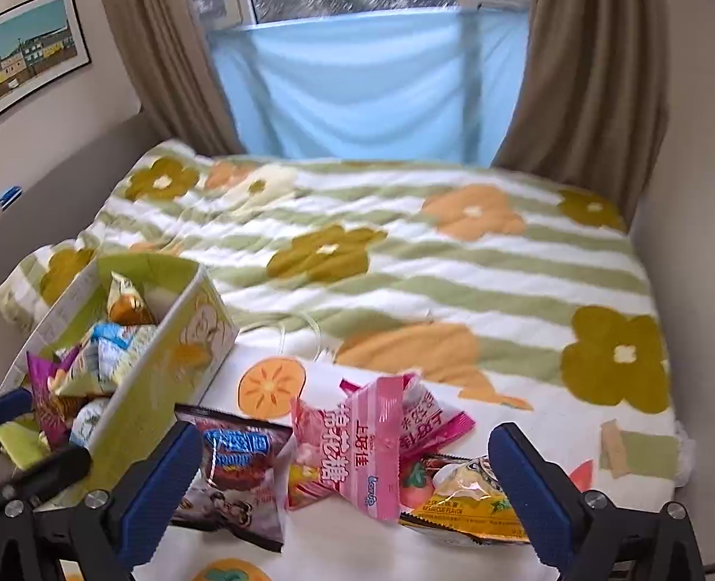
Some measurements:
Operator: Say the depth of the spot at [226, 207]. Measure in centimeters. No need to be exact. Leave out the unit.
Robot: 103
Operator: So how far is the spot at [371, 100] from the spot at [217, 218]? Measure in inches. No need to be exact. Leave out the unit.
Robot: 29
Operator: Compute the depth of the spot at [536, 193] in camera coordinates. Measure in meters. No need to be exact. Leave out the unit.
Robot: 0.87
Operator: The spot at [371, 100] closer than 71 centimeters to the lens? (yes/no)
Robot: No
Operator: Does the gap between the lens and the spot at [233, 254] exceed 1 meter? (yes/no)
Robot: No
